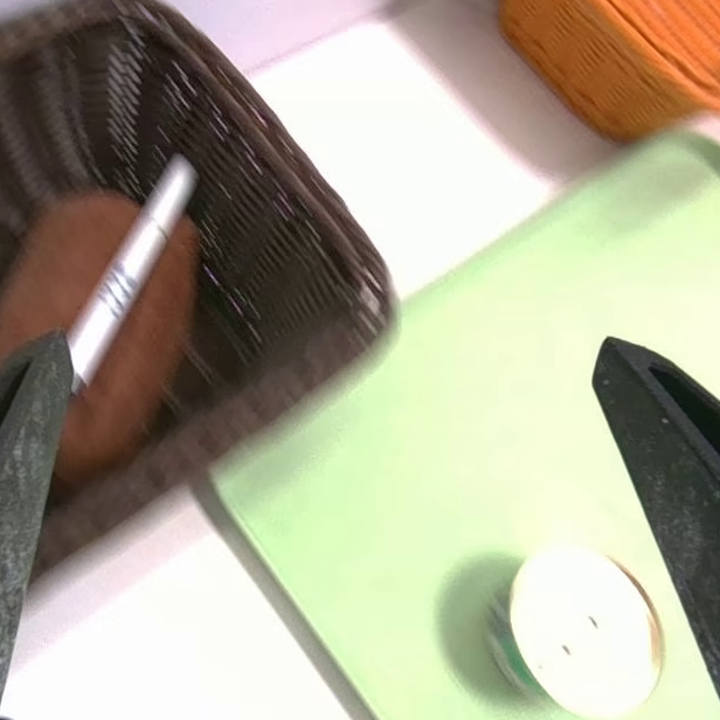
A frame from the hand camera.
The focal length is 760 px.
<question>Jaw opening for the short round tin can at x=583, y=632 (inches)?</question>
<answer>~2.8in</answer>
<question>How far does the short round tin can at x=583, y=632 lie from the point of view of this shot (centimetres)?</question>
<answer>~31.8cm</answer>
